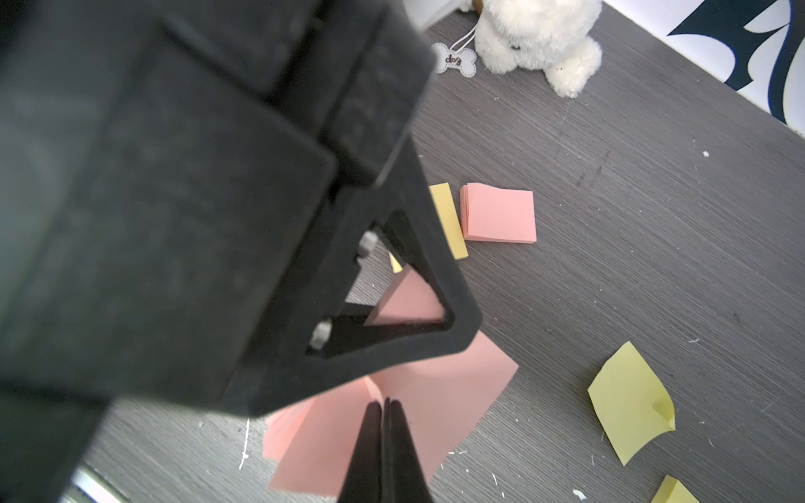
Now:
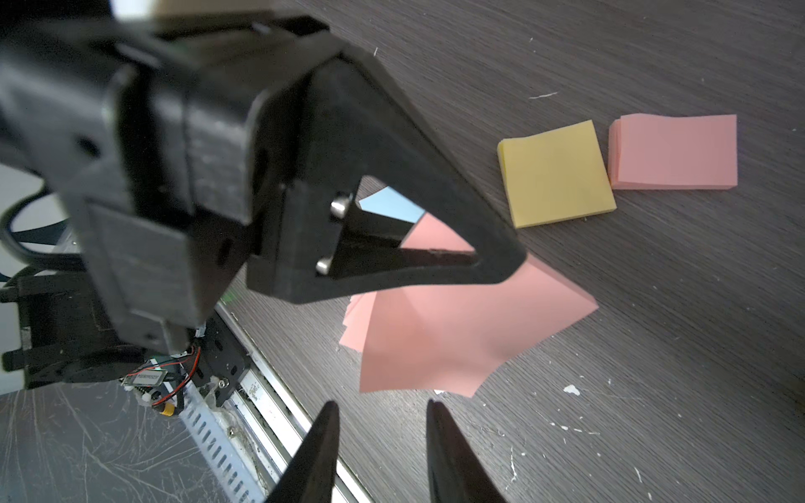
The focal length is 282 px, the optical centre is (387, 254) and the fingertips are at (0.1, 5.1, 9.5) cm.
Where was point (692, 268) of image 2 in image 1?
[516, 302]
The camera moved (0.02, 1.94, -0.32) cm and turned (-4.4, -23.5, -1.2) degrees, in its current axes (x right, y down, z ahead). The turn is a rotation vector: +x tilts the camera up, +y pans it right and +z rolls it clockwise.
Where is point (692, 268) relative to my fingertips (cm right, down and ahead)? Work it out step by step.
Same point in image 1: (516, 302)
Lens distortion: small, but non-square pixels can throw off triangulation
Estimated depth ≈ 21.0 cm
Right of the camera = (x - centre x) · depth / focal length = (692 - 387) · 21.0 / 282 = 22.7 cm
Down from the camera = (y - centre y) · depth / focal length = (268 - 254) · 21.0 / 282 = 1.0 cm
Offset = (right, down, depth) - fingertips = (22.7, 1.0, 21.0) - (0.1, 5.1, 9.5) = (22.6, -4.1, 11.5) cm
Between the fingers? no
